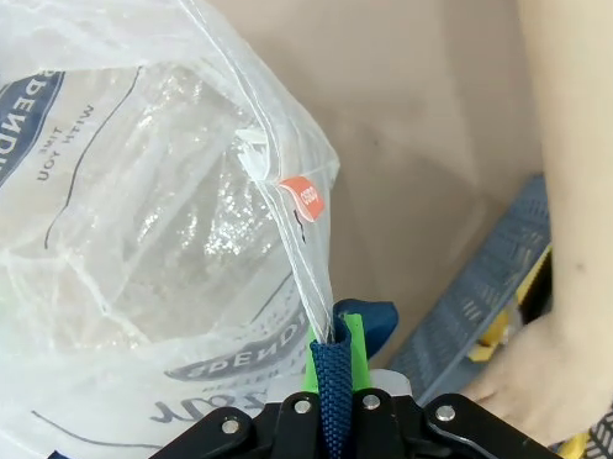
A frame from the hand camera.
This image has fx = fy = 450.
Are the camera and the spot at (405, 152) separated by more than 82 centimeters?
no
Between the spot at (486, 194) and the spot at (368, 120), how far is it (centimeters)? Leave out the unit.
12.3
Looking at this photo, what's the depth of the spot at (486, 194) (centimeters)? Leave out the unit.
37.3
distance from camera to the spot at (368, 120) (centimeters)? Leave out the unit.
37.6
